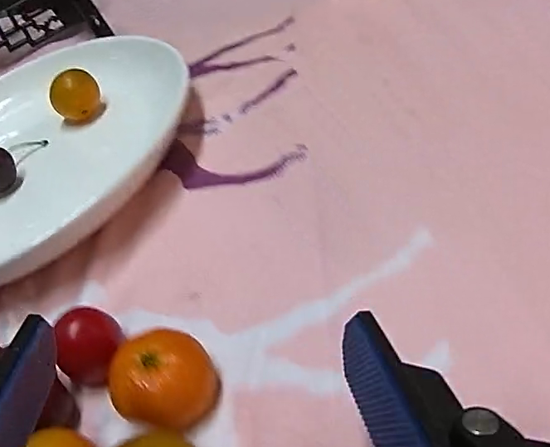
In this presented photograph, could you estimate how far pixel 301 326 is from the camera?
19.1cm

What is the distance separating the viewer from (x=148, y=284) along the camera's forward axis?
22.6 cm

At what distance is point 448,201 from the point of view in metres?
0.210

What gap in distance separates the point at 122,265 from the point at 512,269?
0.175 m

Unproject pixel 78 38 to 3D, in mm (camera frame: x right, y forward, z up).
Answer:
(-209, 496, 200)

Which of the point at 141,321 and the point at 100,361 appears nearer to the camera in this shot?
the point at 100,361

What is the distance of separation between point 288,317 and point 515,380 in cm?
8.9

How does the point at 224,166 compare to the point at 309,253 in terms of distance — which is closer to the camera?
the point at 309,253

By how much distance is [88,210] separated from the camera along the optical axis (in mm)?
219

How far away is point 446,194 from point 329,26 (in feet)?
0.630

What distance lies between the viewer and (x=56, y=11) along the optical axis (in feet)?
1.593

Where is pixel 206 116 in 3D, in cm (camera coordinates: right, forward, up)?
(-4.1, 30.7, 6.6)

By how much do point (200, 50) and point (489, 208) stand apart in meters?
0.263

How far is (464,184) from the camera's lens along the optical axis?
0.214m

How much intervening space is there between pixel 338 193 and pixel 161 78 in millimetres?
158

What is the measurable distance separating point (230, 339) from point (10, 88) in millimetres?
318

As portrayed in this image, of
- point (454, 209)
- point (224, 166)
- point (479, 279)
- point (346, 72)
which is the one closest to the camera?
point (479, 279)

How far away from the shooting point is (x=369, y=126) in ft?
0.854

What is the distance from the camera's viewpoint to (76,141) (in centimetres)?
32.3

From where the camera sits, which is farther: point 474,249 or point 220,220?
point 220,220

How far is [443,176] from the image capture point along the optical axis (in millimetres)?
221

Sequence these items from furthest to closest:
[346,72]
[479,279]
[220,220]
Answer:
1. [346,72]
2. [220,220]
3. [479,279]

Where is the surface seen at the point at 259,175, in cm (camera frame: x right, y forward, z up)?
(-0.8, 25.8, 2.4)
